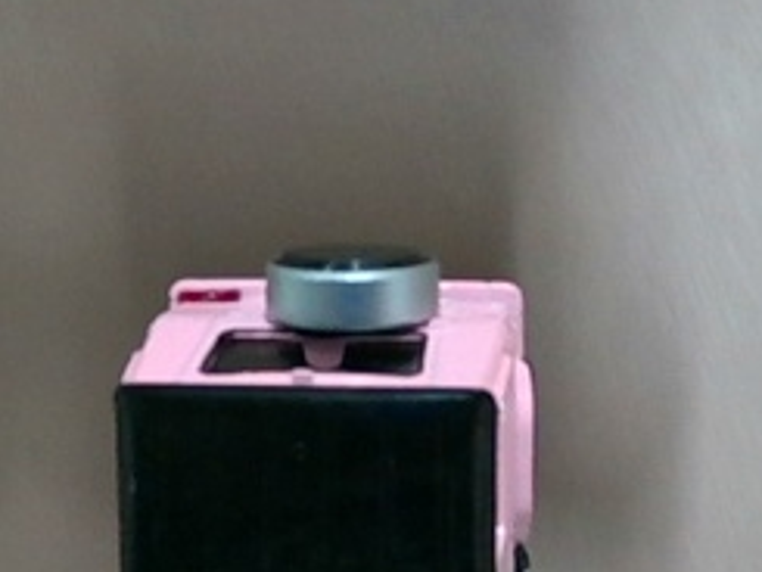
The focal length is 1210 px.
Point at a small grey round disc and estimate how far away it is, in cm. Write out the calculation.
Pixel: (325, 290)
Opposite edges: (269, 290), (436, 290)
Size in the image = 436 - 269 = 167 px
Real size ~ 2.0 cm
Depth = focal length * real size / size in the image = 1210 * 2.0 / 167 = 14.5 cm
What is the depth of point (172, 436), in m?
0.13
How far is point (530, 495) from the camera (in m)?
0.18
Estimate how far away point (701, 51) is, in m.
0.18
